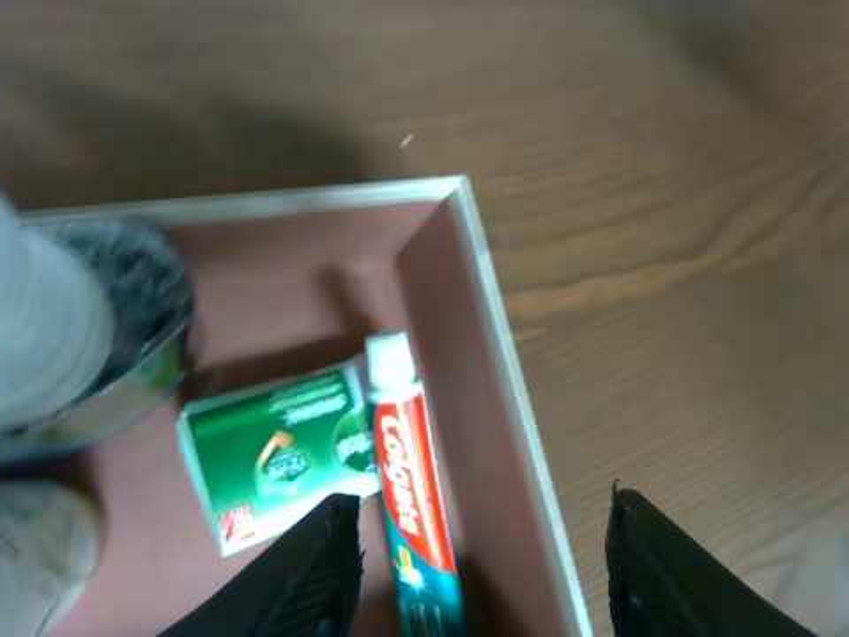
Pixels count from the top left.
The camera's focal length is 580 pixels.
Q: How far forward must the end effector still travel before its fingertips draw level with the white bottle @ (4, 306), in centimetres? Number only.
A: 1.3
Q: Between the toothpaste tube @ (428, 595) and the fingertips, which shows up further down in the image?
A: the toothpaste tube @ (428, 595)
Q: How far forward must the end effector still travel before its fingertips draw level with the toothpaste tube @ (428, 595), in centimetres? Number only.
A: 8.1
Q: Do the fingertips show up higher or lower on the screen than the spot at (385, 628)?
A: higher
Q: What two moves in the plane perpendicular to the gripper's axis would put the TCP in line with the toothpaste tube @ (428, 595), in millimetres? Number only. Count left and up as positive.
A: [16, -121]
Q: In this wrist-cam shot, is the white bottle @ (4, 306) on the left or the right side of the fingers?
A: left
